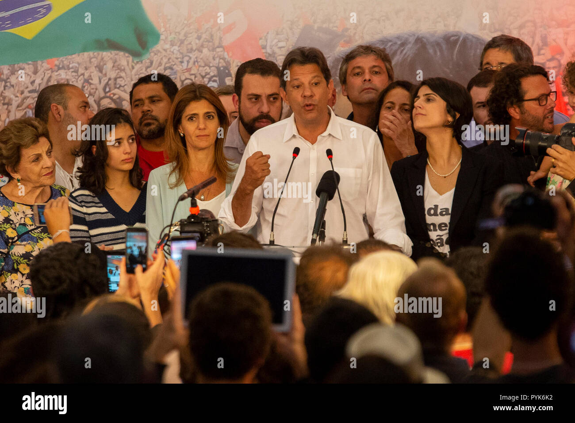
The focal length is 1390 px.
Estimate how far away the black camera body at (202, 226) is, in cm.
624.2
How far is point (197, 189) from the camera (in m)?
6.629
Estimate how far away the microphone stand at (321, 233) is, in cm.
643.4
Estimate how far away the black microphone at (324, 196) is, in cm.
665.2
